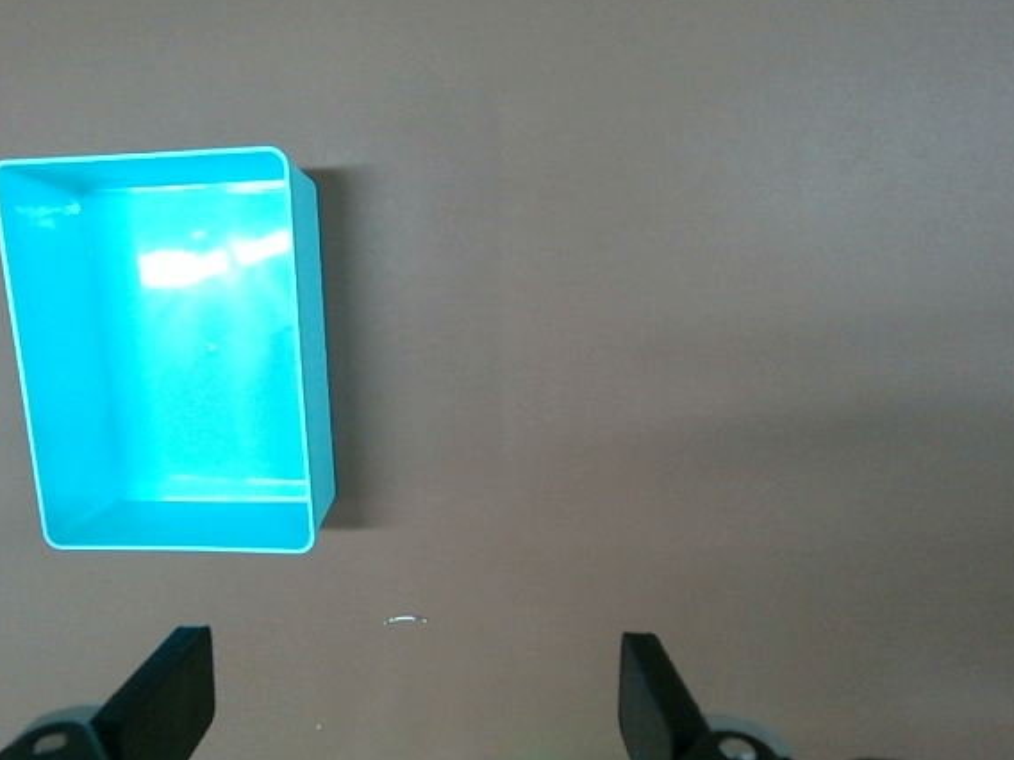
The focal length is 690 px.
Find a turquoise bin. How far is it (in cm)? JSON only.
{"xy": [163, 270], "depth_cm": 63.8}
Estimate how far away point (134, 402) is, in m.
0.666
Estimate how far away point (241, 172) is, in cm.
58.1
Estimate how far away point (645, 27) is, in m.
0.562
